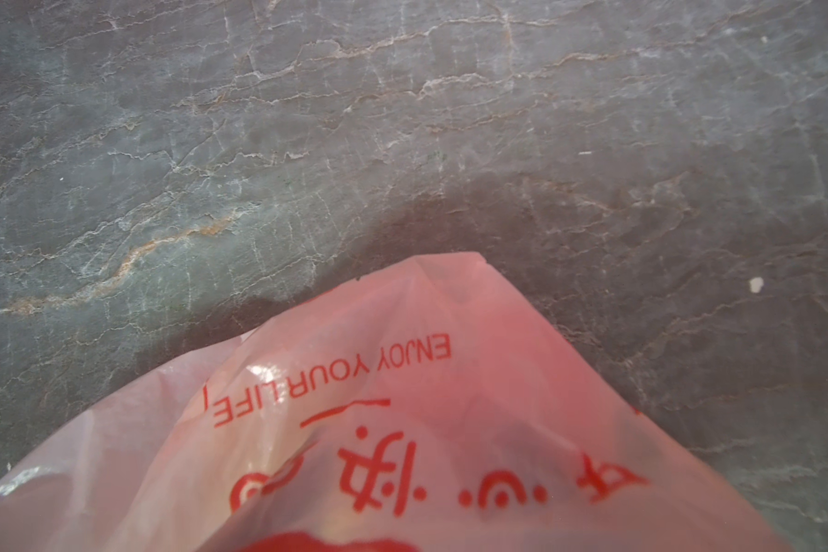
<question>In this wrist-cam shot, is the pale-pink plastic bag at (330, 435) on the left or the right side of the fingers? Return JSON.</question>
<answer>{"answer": "left"}</answer>
